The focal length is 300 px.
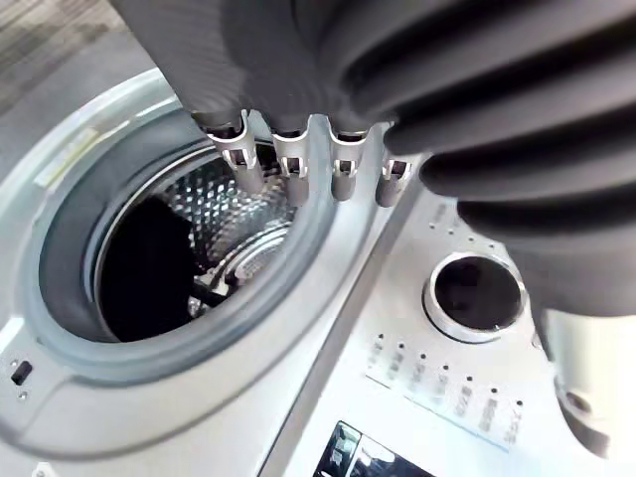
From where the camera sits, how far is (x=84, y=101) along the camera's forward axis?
395mm

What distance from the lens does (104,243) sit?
0.374 meters

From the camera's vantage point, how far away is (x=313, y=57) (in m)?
0.067

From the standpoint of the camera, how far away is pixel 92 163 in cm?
36.7

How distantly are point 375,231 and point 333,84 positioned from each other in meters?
0.144

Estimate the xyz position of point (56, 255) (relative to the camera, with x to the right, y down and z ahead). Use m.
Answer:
(-0.283, 0.009, 0.314)

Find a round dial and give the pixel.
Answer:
(476, 295)

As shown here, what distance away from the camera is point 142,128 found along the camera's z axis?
38.6 centimetres

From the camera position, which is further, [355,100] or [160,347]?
[160,347]

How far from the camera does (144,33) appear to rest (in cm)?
6.5

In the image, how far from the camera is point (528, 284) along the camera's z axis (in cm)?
7.7

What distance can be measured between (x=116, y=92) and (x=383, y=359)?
0.440m

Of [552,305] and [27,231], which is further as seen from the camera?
[27,231]

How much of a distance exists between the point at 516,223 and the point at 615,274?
2.0 centimetres

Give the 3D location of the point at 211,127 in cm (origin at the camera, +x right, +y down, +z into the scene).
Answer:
(-4.1, -4.2, 10.6)

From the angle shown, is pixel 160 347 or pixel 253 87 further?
pixel 160 347

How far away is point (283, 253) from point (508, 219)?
0.579 feet

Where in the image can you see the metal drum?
(215, 234)

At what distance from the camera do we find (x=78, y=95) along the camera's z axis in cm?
39.6
